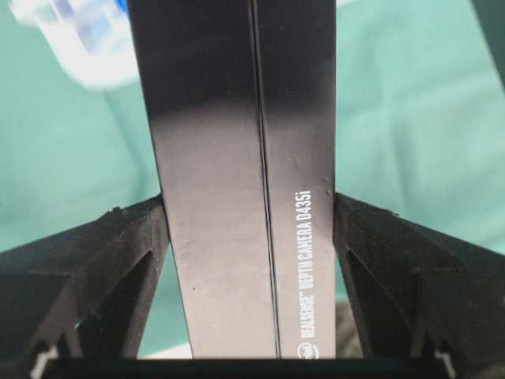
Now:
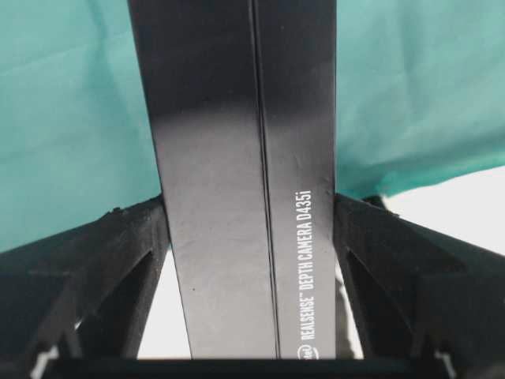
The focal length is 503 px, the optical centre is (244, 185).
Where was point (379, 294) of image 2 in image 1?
on the gripper
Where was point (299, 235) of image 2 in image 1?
moved
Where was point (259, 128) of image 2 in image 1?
moved
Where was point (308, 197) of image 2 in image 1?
moved
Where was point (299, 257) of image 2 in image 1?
moved
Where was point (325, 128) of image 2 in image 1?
moved
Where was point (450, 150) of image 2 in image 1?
hidden
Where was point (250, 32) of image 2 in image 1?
moved
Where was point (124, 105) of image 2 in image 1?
hidden
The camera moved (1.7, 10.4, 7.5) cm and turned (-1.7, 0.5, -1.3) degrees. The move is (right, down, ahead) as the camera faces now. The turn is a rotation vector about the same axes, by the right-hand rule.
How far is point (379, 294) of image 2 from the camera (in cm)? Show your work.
In image 1: it moves with the camera, so can't triangulate
Depth by eye ≈ 13.2 cm
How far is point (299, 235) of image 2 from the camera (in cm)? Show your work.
In image 1: it moved, so can't triangulate
Depth by eye ≈ 16.4 cm
